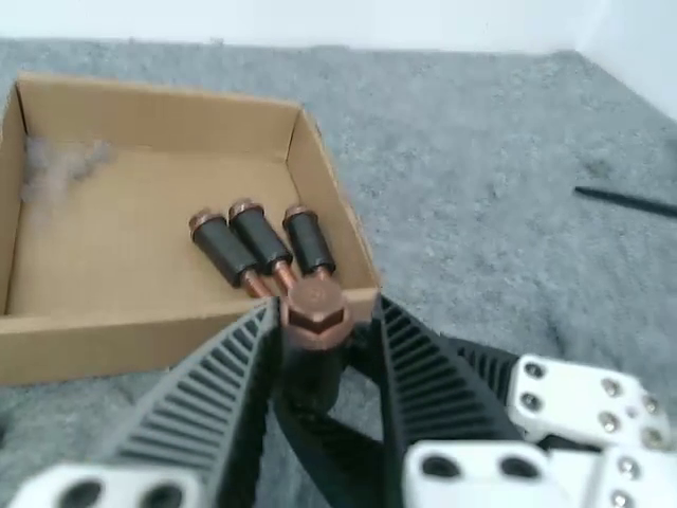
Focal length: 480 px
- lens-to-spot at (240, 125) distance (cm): 31.7
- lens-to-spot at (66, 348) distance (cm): 19.2
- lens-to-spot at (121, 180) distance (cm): 29.4
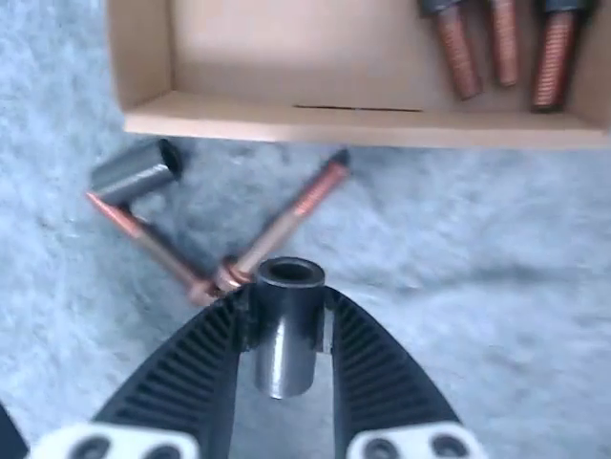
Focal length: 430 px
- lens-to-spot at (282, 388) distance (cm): 12.3
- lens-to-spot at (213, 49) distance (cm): 18.2
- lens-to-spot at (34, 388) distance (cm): 25.0
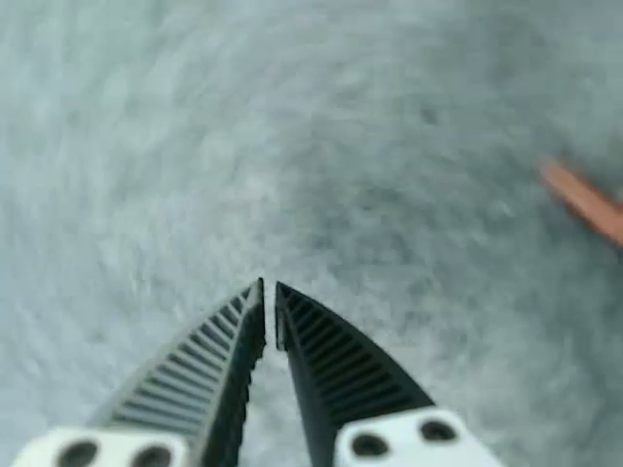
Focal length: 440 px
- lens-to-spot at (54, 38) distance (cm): 18.1
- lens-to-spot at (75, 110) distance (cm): 18.2
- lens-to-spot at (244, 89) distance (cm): 16.3
